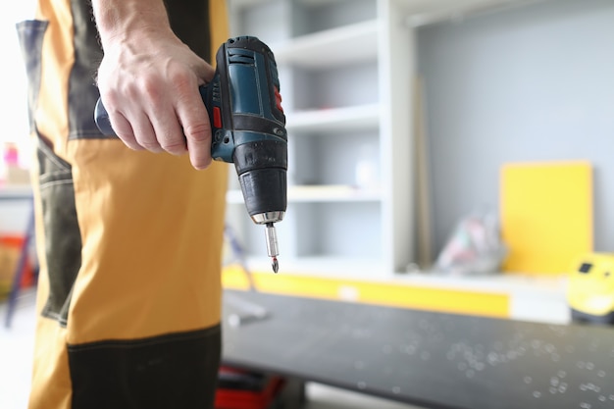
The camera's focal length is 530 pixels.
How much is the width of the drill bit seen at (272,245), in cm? 0.9 cm
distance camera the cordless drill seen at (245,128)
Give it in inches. 18.1 in
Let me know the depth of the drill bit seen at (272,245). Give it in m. 0.462 m
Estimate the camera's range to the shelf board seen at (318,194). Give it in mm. 1759 mm
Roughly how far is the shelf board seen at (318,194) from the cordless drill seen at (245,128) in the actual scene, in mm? 1304 mm
